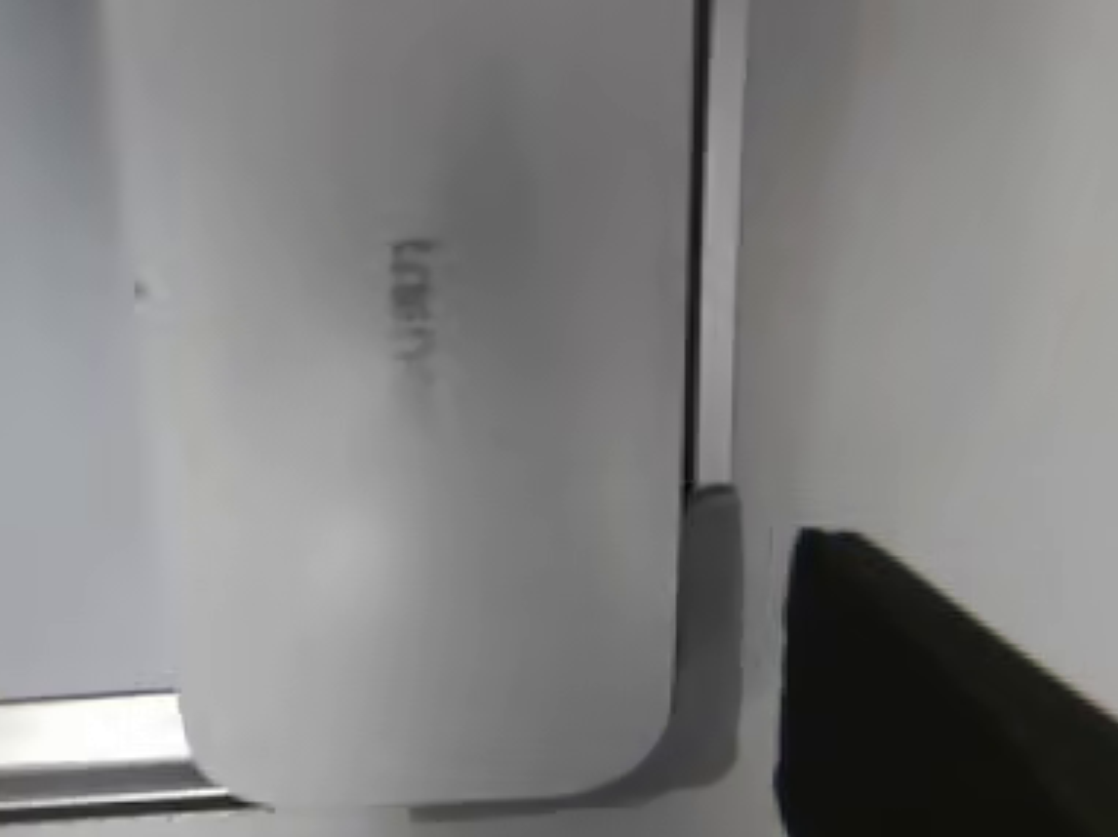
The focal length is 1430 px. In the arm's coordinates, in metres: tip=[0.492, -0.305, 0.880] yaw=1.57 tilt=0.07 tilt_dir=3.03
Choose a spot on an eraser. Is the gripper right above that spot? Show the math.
Eraser: pixel (399, 244)
Spot straight below the gripper: (350, 407)
Offset right in the image ≈ 0.006 m
Offset up in the image ≈ 0.019 m
Image right, in the arm's axes = (cos(yaw), sin(yaw)) = (cos(1.57), sin(1.57)) = (0.001, 1.000)
Image up, in the arm's axes = (-sin(yaw), cos(yaw)) = (-1.000, 0.001)
Move = offset right × image right + offset up × image up = 0.006 × (0.001, 1.000) + 0.019 × (-1.000, 0.001) = (-0.019, 0.006) m
Target = tip + move = (0.492, -0.305) + (-0.019, 0.006) = (0.473, -0.299) m
Distance to move = √((-0.019)² + 0.006²) = 0.01992 m
Lined up (within 0.02 m)? 0.01992 < 0.02, so yes
